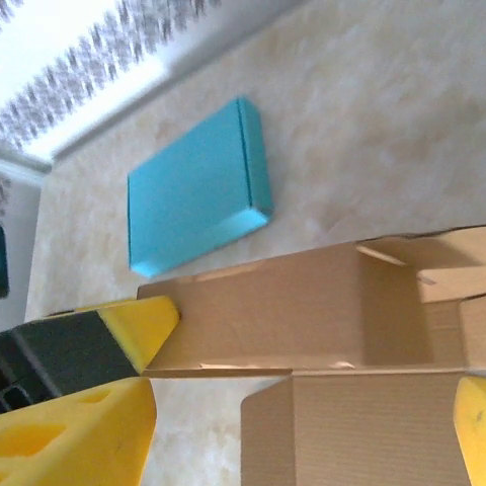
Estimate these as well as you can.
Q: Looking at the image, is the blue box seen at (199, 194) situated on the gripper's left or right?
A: left
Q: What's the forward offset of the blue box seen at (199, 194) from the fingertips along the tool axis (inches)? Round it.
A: 13 inches
